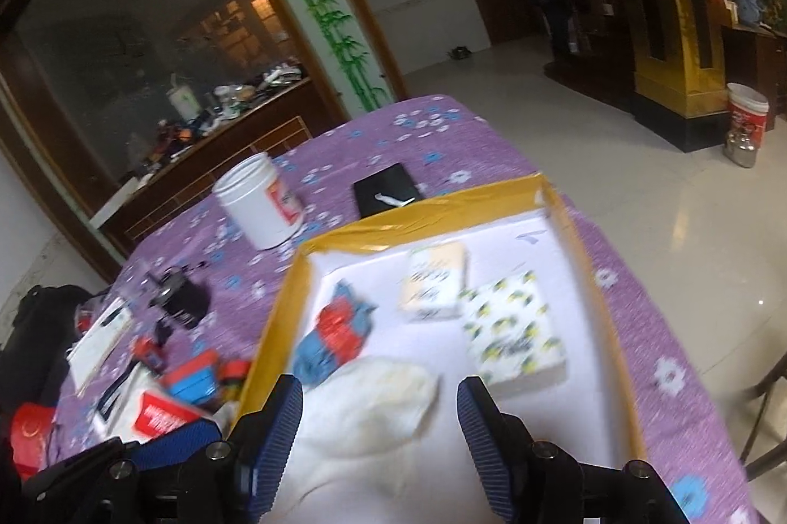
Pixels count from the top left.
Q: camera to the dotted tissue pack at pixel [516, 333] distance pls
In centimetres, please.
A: Roughly 18.6 centimetres
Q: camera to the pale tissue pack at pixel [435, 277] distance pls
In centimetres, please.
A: Roughly 25.0 centimetres
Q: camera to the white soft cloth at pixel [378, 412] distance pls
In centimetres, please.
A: Roughly 19.1 centimetres
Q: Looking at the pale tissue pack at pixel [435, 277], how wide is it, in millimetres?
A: Roughly 46 millimetres
